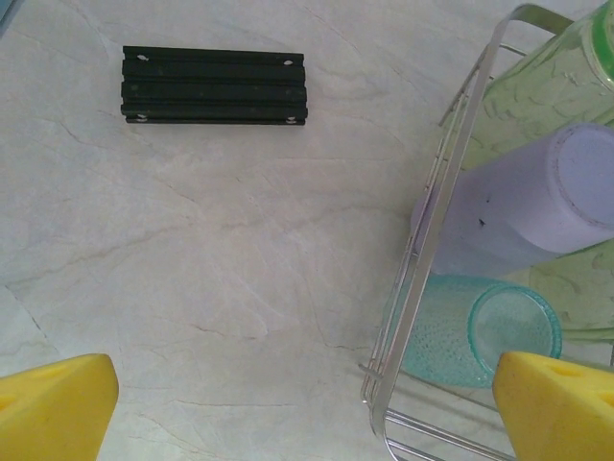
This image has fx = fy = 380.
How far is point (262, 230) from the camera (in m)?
0.309
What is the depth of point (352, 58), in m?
0.359
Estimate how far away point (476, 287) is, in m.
0.209
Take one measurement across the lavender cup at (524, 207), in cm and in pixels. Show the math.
Physical size ≈ 6.6 cm
Edge pixels: (507, 153), (542, 262)
Size in pixels = √((542 - 507)² + (262 - 153)²) = 114 px
